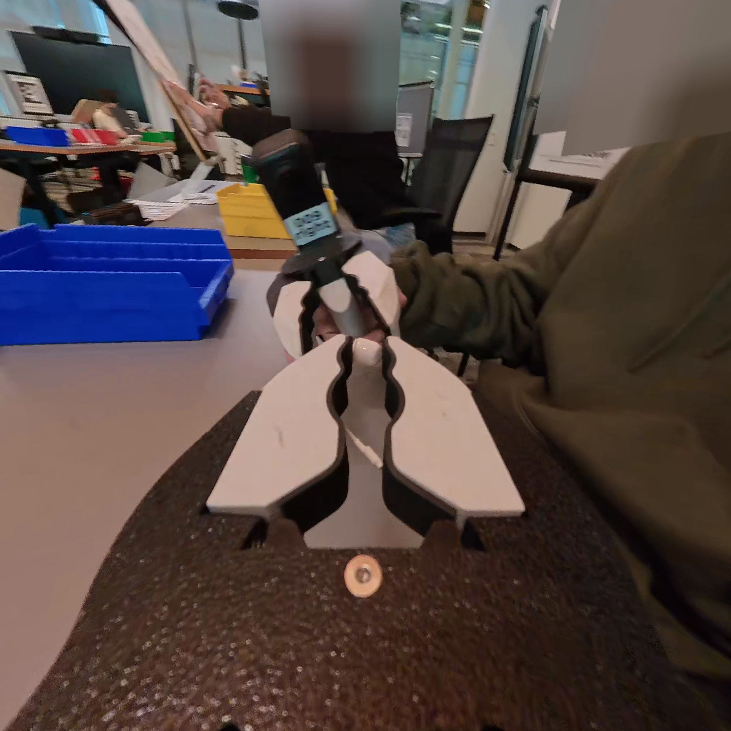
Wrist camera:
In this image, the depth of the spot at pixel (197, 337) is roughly 0.430 meters.
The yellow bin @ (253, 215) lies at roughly 0.777 meters from the camera.
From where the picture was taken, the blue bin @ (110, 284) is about 0.361 meters away.
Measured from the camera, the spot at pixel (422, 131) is 1.631 meters away.
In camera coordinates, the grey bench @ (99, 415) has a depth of 0.313 meters.
